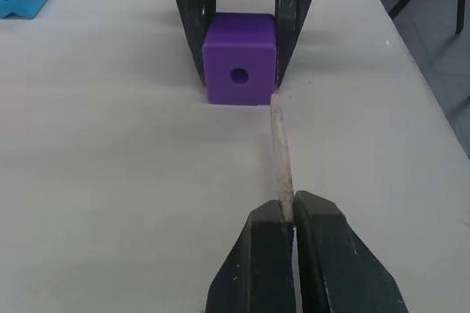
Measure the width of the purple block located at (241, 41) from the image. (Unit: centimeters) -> Approx. 2.9 centimeters.
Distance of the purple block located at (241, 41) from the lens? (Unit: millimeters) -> Approx. 139 millimeters.
